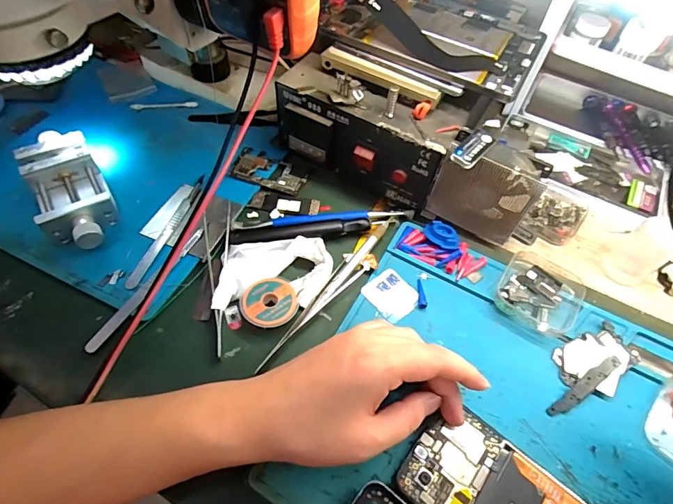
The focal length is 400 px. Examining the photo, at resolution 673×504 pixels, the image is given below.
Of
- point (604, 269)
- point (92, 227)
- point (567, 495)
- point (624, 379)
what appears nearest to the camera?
point (567, 495)

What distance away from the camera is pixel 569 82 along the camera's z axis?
50.9 cm

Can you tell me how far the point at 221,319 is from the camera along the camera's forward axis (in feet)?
1.027

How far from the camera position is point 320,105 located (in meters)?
0.348

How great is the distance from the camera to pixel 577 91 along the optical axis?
1.659 feet

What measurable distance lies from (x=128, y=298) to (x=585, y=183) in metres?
0.460

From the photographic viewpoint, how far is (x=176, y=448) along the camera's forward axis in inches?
8.58

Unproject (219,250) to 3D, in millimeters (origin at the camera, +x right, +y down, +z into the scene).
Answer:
(-103, -1, 350)

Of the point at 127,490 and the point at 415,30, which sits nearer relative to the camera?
the point at 127,490

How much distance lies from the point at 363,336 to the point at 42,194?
31.9 centimetres

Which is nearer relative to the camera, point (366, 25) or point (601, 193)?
point (366, 25)

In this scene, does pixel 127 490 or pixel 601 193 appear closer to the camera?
pixel 127 490

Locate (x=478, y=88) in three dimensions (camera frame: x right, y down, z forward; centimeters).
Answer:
(11.7, -13.5, 32.7)

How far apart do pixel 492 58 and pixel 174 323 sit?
35.2 cm

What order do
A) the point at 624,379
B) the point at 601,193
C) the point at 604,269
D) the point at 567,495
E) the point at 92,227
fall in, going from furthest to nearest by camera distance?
the point at 601,193 → the point at 604,269 → the point at 92,227 → the point at 624,379 → the point at 567,495

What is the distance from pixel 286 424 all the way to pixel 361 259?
0.163m

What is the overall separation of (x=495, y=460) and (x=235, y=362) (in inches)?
7.61

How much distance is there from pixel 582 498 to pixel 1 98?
0.627 m

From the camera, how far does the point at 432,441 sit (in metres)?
0.268

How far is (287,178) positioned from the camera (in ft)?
1.314

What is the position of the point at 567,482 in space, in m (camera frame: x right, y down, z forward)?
(0.153, 0.153, 0.264)

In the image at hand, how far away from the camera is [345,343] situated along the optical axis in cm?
24.7

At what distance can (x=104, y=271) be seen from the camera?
0.334 metres
